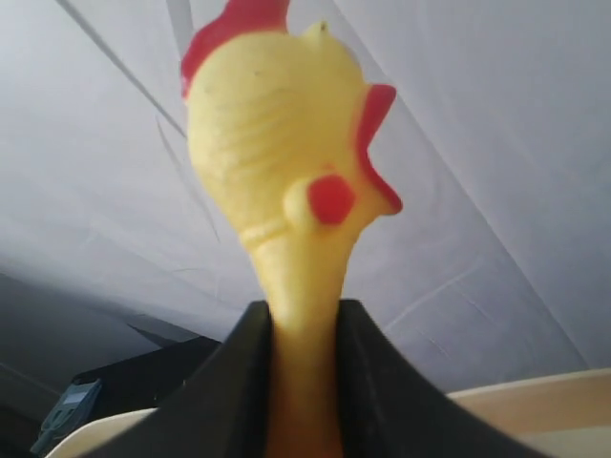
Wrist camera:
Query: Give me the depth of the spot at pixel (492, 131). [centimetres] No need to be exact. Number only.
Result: 32
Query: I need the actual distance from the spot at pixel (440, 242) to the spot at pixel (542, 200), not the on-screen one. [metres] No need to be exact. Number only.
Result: 0.09
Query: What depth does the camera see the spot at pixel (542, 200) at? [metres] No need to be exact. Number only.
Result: 0.36
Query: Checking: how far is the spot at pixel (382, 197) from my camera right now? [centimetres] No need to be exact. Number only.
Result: 12
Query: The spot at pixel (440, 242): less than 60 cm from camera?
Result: yes
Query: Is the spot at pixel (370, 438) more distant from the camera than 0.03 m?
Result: yes
